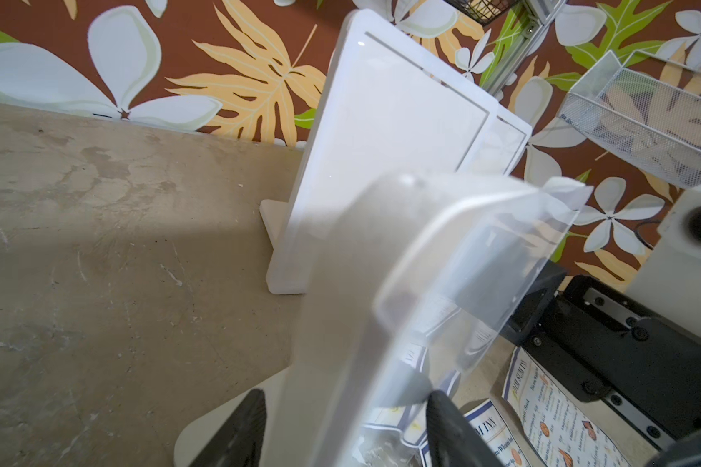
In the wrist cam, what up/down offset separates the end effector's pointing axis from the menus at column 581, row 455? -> Looks like 26.9 cm down.
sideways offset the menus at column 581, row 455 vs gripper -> 27.5 cm right, approximately.
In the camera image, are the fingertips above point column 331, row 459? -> Yes.
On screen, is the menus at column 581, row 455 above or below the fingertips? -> In the picture, the menus at column 581, row 455 is below the fingertips.
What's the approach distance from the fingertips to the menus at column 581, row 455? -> 12.9 cm from the fingertips.
